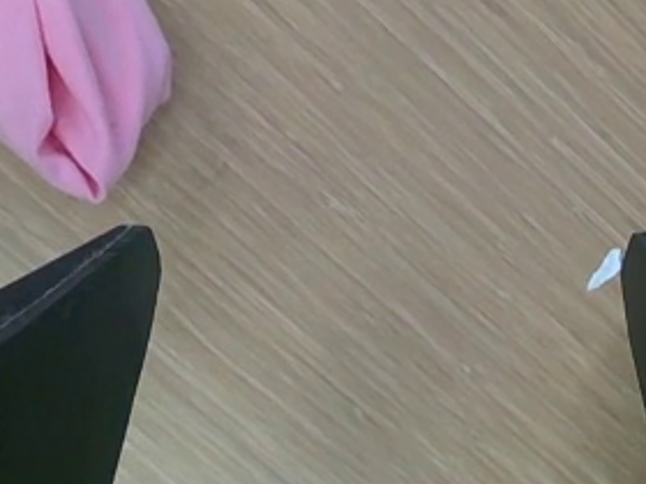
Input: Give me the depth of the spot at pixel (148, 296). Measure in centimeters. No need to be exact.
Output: 15 cm
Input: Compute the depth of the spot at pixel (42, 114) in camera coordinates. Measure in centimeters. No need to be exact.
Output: 33 cm
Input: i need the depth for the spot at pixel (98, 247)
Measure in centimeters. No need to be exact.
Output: 14 cm
